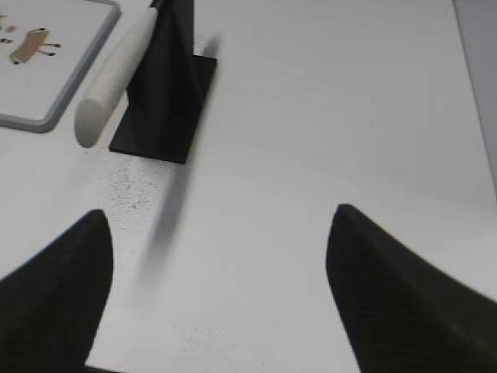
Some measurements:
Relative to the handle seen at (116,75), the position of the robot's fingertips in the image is lower.
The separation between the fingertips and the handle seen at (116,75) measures 18.4 cm.
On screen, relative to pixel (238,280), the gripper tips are higher.
